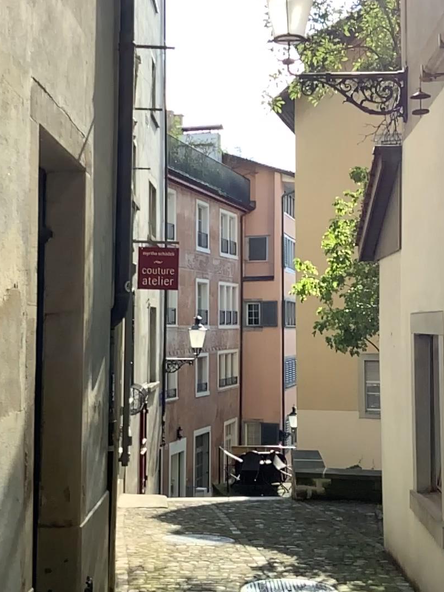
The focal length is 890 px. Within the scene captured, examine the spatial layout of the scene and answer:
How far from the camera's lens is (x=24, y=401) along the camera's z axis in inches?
133

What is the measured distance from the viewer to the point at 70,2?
437 cm

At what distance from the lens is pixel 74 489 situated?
4.72 m

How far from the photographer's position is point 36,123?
3.77 meters
